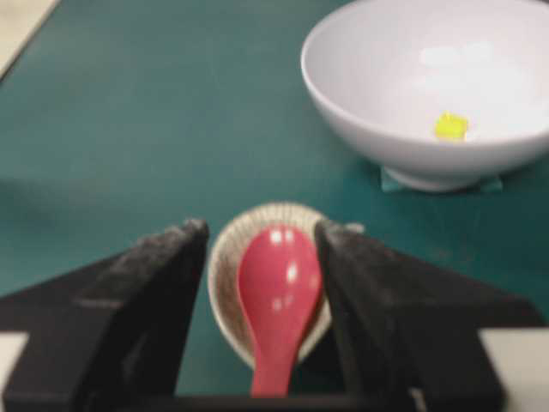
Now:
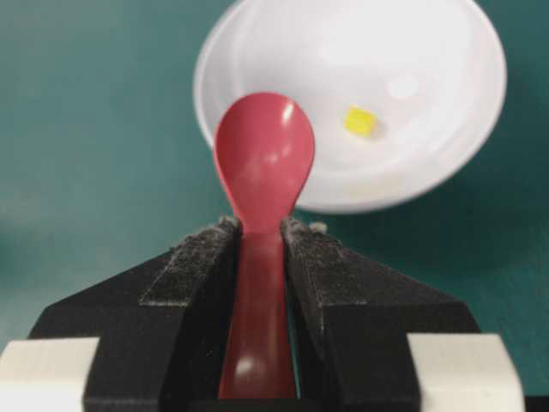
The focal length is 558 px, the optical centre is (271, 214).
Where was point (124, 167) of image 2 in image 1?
[199, 156]
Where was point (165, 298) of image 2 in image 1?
on the gripper
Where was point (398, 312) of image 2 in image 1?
on the gripper
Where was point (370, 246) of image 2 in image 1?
[462, 235]
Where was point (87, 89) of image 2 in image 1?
[172, 99]
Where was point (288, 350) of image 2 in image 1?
moved
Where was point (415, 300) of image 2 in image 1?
on the gripper
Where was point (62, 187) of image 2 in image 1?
[132, 167]
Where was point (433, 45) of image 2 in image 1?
[525, 61]
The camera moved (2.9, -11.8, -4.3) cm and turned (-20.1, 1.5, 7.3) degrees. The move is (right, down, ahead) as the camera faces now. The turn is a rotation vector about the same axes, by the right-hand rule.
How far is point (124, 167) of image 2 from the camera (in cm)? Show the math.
In image 1: (199, 156)
Lens distortion: small
Corrected for the turn = (199, 156) rotated by (20.1, -1.5, -7.3) degrees = (155, -46)
Parallax in y = -46 − 167 = -213 px
Pixels from centre = -46 − 214 = -260 px
Depth = (focal length × move down − pixels from centre × move ahead) / parallax = (558 × (-11.8) − (-260) × (-4.3)) / (-213) = (-6584.4 − 1118) / (-213) = -7702.4 / (-213) = 36.2 cm
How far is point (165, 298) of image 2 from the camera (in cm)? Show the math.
In image 1: it moves with the camera, so can't triangulate
Depth ≈ 9.2 cm
